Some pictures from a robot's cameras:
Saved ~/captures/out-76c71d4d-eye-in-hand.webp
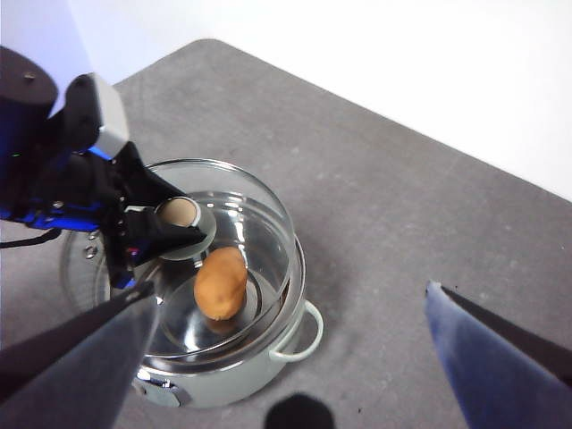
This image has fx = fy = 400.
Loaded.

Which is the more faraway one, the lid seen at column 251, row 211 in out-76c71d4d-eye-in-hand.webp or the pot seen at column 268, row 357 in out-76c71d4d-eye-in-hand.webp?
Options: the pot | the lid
the lid
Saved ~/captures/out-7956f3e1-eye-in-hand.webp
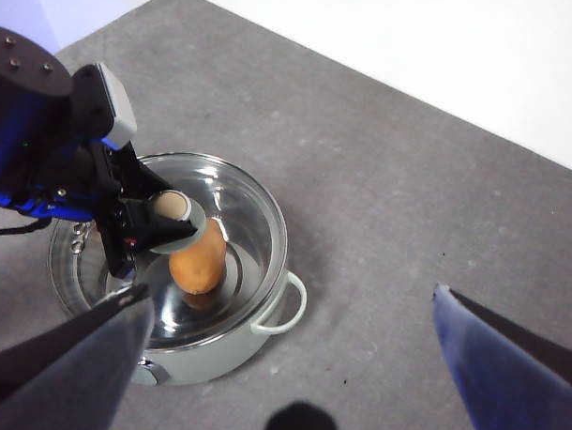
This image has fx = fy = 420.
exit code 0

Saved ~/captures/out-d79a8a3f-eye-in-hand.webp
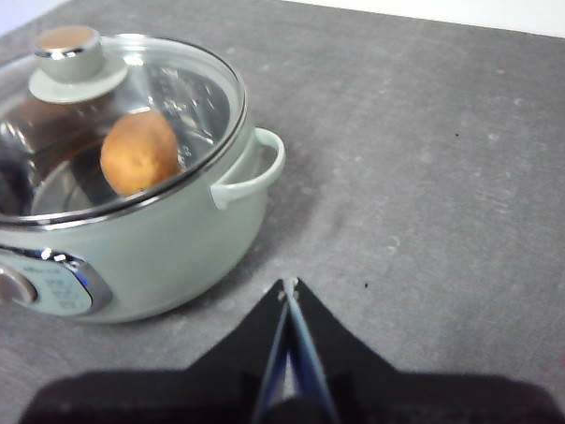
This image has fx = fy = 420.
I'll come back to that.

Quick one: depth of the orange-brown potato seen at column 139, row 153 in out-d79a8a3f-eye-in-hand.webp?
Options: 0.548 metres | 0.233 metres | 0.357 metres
0.357 metres
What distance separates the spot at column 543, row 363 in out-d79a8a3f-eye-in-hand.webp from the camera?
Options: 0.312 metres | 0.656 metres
0.312 metres
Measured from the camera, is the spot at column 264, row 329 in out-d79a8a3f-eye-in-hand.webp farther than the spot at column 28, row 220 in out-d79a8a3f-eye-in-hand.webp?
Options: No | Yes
No
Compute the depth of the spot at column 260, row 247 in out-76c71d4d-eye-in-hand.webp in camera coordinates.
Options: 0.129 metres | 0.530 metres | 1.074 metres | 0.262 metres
0.530 metres
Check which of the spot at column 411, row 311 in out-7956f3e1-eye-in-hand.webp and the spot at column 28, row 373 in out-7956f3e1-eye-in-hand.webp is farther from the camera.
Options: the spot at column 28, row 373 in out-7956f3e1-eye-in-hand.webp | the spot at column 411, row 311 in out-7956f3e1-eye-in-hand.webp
the spot at column 411, row 311 in out-7956f3e1-eye-in-hand.webp
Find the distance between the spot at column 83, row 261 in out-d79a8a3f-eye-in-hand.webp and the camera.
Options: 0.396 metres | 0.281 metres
0.281 metres
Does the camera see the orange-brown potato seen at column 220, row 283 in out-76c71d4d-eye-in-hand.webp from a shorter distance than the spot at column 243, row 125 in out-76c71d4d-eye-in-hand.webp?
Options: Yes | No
Yes
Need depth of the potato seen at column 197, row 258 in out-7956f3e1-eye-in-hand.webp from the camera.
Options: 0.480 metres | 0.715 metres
0.480 metres
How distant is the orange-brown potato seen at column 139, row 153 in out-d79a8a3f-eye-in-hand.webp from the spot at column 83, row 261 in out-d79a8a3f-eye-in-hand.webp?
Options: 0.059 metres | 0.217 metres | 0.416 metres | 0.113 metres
0.113 metres
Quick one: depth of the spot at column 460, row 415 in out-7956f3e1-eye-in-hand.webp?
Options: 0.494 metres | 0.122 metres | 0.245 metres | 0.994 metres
0.494 metres
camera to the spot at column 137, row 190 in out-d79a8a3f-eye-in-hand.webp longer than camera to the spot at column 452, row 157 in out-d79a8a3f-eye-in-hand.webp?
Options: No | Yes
No
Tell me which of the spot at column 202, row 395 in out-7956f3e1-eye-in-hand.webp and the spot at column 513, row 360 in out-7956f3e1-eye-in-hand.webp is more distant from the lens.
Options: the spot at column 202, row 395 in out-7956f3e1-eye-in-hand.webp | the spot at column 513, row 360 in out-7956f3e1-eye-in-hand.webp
the spot at column 202, row 395 in out-7956f3e1-eye-in-hand.webp
